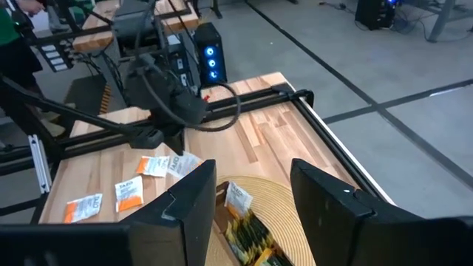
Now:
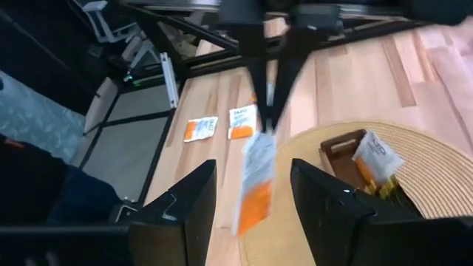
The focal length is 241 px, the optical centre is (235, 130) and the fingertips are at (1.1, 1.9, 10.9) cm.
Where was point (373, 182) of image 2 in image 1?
[238, 216]
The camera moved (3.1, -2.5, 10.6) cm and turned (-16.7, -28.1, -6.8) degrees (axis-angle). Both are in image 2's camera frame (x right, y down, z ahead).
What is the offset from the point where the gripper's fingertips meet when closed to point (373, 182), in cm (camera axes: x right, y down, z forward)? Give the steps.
Same point in image 1: (238, 216)
Lens distortion: small
Corrected for the turn = (238, 216) rotated by (16.7, 28.1, 6.8) degrees = (356, 154)
Parallax in y = 154 - 182 = -28 px
Pixels from centre = 154 - 130 = 24 px
Depth = (focal length * move down - pixels from centre * move ahead) / parallax = (241 * (-2.5) - 24 * 10.6) / (-28) = (-602.5 - 254.4) / (-28) = -856.9 / (-28) = 30.6 cm
Right of the camera ≈ 17.8 cm
Down from the camera ≈ 6.6 cm
Offset = (right, down, depth) - fingertips = (17.8, 6.6, 30.6) - (1.1, 1.9, 10.9) = (16.7, 4.7, 19.7) cm
Between the fingers? no
